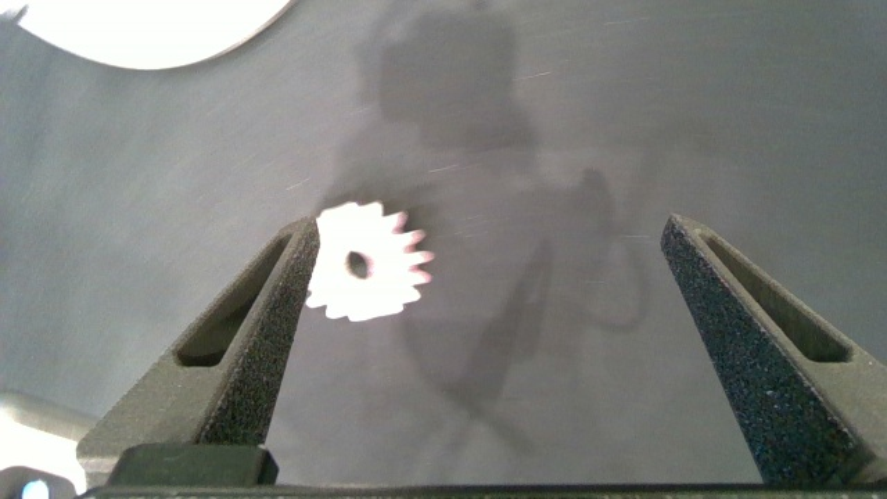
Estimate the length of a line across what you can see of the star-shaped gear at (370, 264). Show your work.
Actual size ≈ 4.9 cm
Opposite edges: (363, 321), (378, 202)
Apparent size = √((378 − 363)² + (321 − 202)²) = 120 px
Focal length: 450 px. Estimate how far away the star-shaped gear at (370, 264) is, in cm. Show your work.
Depth = focal length × actual size ÷ apparent size = 450 × 4.9 ÷ 120 = 18.4 cm
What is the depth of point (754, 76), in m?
0.178
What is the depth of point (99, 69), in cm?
17.8
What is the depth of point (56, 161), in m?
0.192
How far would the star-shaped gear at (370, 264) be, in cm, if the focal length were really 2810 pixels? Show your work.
Depth = focal length × actual size ÷ apparent size = 2810 × 4.9 ÷ 120 = 114.7 cm
